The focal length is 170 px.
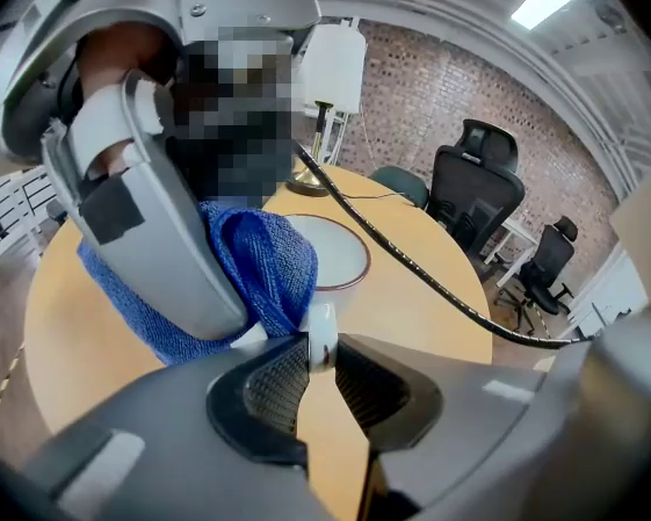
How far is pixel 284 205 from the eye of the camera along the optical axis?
1.132 ft

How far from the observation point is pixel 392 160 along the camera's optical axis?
1.89 metres

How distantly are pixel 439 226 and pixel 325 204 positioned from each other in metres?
0.36

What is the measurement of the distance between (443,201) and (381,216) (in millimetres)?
676

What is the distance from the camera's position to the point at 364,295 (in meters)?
0.22

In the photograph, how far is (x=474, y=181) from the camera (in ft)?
2.06

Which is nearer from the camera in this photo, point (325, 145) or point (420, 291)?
point (420, 291)

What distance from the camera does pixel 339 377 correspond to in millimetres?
82

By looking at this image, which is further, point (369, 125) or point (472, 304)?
point (369, 125)

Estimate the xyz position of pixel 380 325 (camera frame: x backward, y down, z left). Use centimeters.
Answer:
(-19.2, 7.5, -6.3)

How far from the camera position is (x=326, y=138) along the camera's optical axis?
1.46m

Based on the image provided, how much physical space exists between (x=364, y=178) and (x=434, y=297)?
0.61 metres

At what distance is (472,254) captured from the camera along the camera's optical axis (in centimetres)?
72.4

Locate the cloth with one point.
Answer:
(265, 267)

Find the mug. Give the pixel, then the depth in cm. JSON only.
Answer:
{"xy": [319, 341], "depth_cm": 8.2}

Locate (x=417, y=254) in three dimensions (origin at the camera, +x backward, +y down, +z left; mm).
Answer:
(-327, -10, -182)

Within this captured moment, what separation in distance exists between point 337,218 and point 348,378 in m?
0.31

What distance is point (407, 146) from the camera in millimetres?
1735

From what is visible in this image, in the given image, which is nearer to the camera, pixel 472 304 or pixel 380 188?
pixel 472 304
